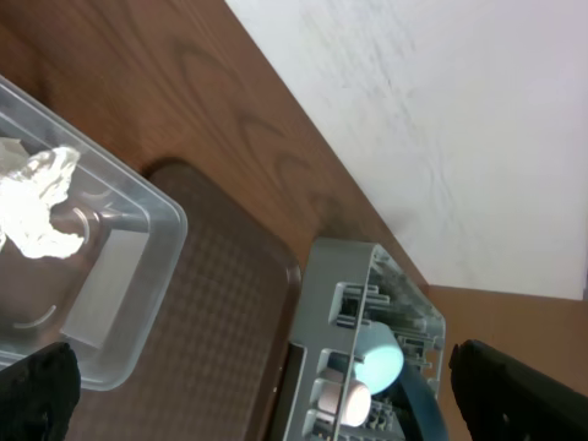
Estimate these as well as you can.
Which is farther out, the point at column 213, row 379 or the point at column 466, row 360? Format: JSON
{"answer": "point at column 213, row 379"}
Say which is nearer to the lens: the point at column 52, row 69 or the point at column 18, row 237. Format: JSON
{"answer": "point at column 18, row 237"}
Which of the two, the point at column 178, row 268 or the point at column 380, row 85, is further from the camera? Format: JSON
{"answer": "point at column 380, row 85"}
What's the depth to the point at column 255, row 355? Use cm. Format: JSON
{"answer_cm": 51.2}
